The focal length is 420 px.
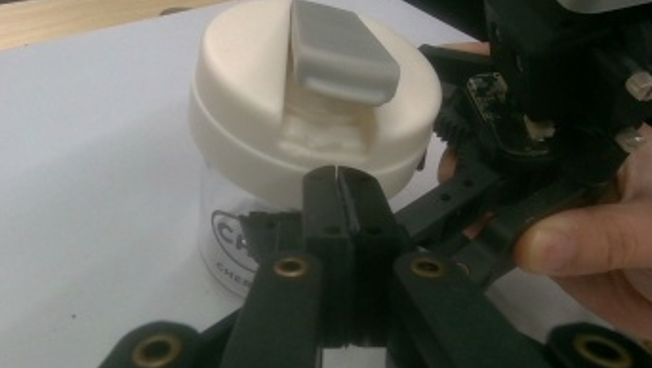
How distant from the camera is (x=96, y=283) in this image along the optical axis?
0.176m

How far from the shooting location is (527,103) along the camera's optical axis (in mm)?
131

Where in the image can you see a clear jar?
(225, 233)

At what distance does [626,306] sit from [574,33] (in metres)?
0.118

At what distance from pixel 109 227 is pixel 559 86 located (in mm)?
194

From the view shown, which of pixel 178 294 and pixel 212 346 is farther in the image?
pixel 178 294

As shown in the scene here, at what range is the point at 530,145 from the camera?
0.449ft

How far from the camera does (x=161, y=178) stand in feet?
0.739

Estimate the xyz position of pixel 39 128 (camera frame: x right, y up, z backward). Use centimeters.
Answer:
(-16.5, 3.2, -22.4)

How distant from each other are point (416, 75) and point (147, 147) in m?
0.168

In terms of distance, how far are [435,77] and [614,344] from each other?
101 mm

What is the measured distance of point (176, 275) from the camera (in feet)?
0.621

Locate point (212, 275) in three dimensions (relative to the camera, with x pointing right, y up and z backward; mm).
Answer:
(-53, -43, -191)

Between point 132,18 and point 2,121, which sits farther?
point 132,18

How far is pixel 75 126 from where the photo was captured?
0.233 m

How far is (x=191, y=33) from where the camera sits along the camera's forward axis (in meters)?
0.337

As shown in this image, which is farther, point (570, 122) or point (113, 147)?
point (113, 147)

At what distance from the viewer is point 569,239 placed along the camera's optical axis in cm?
12.3
